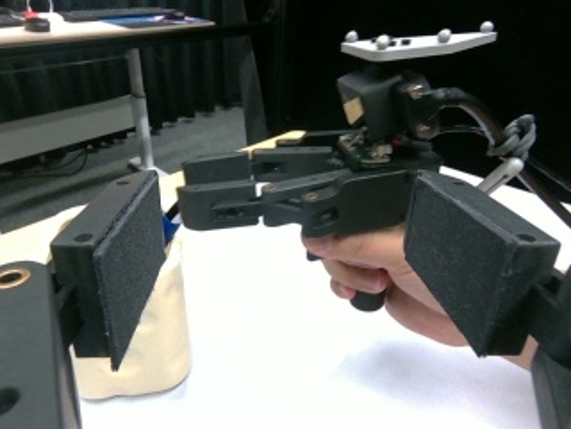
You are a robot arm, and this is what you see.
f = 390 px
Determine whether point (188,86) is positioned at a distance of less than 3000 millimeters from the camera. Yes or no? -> yes
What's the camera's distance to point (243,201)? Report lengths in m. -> 0.195
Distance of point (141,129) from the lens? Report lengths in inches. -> 71.3
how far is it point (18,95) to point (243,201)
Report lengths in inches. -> 79.9
